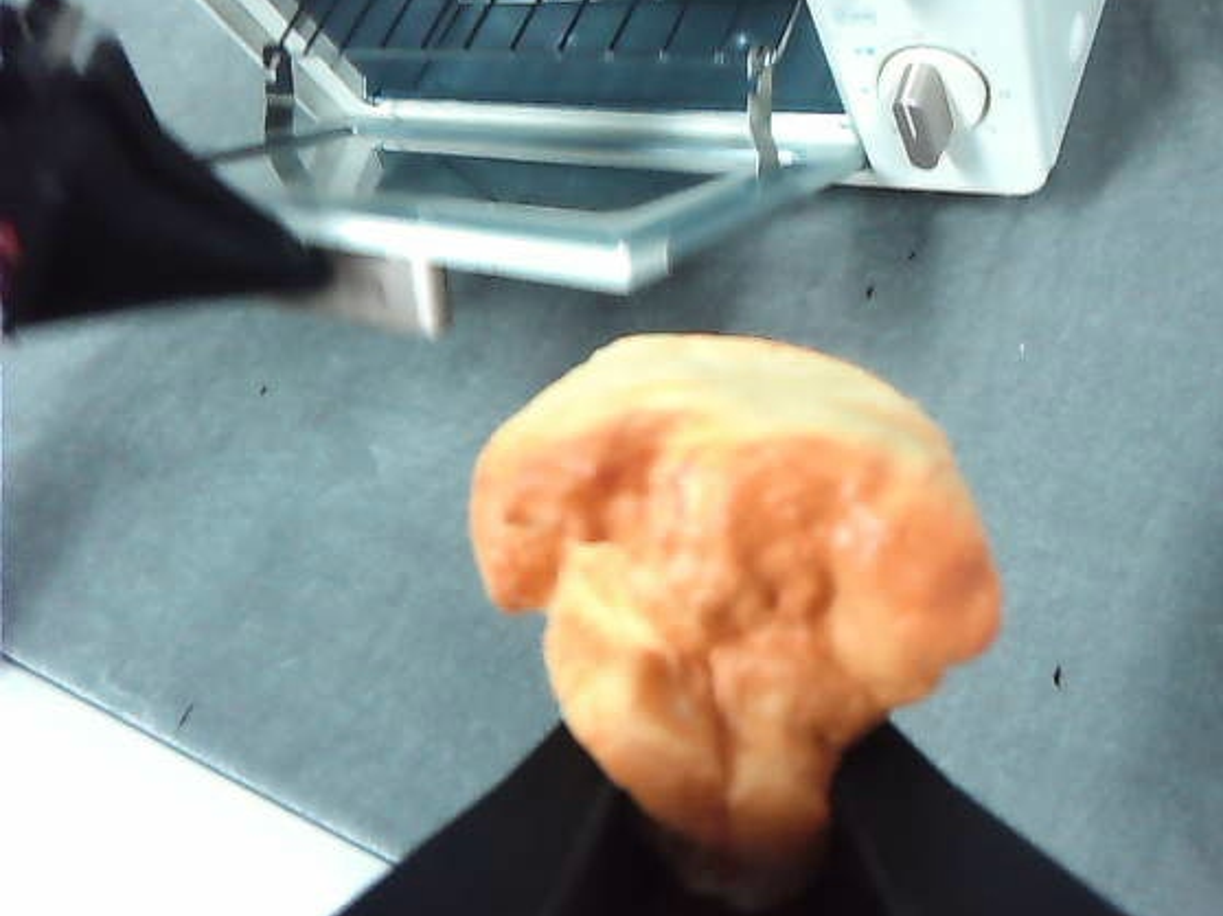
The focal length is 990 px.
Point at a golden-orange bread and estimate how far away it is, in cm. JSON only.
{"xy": [735, 542], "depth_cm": 8.1}
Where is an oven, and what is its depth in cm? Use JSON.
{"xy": [987, 38], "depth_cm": 29.6}
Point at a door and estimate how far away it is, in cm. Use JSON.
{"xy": [551, 244], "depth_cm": 27.9}
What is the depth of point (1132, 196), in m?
0.37
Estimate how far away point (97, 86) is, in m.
0.29
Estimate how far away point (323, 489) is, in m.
0.45
